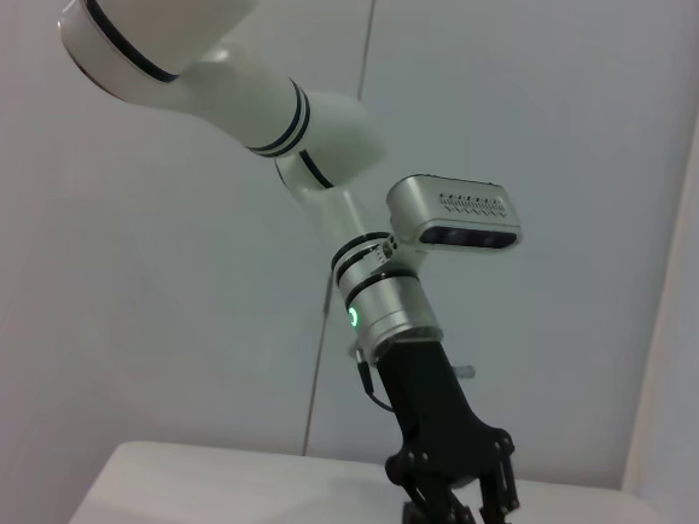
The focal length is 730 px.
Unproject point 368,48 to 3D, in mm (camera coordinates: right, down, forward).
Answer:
(18, -198, 685)

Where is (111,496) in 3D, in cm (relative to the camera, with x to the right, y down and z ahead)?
(-18.0, 17.8, 55.9)

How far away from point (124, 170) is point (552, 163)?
1.340ft

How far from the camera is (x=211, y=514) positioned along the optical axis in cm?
55.6

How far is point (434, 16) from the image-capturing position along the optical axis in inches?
27.12

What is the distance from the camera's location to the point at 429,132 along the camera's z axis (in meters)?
0.703

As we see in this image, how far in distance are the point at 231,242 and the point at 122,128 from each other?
0.453 ft

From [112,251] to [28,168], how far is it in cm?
10.1

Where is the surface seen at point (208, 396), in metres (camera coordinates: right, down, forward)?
(-0.134, 0.128, 0.698)

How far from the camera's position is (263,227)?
2.264ft

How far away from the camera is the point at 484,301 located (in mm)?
731

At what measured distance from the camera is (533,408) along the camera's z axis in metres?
0.747

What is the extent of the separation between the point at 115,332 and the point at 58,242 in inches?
3.76

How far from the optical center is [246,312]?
69.5 centimetres

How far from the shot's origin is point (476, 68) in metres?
0.703

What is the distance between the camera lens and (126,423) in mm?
689

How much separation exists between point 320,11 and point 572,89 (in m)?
0.257

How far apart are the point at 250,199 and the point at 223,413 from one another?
20.6 cm
